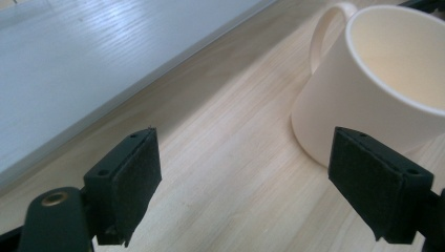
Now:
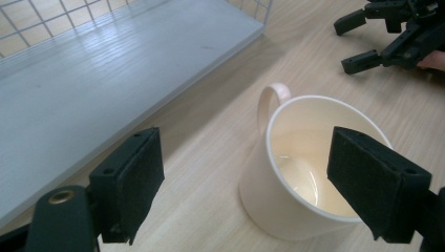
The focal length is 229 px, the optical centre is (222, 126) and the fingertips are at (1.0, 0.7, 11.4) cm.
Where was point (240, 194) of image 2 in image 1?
[293, 129]
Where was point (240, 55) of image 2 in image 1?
[280, 3]
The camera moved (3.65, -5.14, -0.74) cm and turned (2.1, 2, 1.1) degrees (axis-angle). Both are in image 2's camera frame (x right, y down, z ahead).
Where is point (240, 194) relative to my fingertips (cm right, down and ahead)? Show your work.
In image 1: (293, 129)
Lens distortion: small
Without the rotation = (293, 129) rotated by (-2.1, -2, -1.1) degrees = (285, 136)
Shift in y = 136 - 194 = -58 px
Pixels from centre = 136 - 126 = 10 px
Depth = (focal length * move down - pixels from centre * move ahead) / shift = (229 * (-5.14) - 10 * (-0.74)) / (-58) = (-1177.06 - (-7.4)) / (-58) = -1169.66 / (-58) = 20.2 cm
Right of the camera = (x - centre x) * depth / focal length = (240 - 222) * 20.2 / 229 = 1.6 cm
Down from the camera = (y - centre y) * depth / focal length = (194 - 126) * 20.2 / 229 = 6.0 cm
From the fingertips = (right, down, depth) - fingertips = (1.6, 6.0, 20.2) - (1.0, 0.7, 11.4) = (0.6, 5.3, 8.8) cm
Between the fingers? no
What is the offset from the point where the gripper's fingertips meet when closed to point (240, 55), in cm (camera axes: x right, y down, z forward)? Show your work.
In image 1: (280, 3)
Lens distortion: small
Without the rotation = (280, 3) rotated by (-2.1, -2, -1.1) degrees = (268, 14)
Shift in y = 14 - 55 = -41 px
Pixels from centre = 14 - 126 = -112 px
Depth = (focal length * move down - pixels from centre * move ahead) / shift = (229 * (-5.14) - (-112) * (-0.74)) / (-41) = (-1177.06 - 82.88) / (-41) = -1259.94 / (-41) = 30.7 cm
Right of the camera = (x - centre x) * depth / focal length = (240 - 222) * 30.7 / 229 = 2.4 cm
Down from the camera = (y - centre y) * depth / focal length = (55 - 126) * 30.7 / 229 = -9.5 cm
From the fingertips = (right, down, depth) - fingertips = (2.4, -9.5, 30.7) - (1.0, 0.7, 11.4) = (1.4, -10.2, 19.3) cm
Between the fingers? no
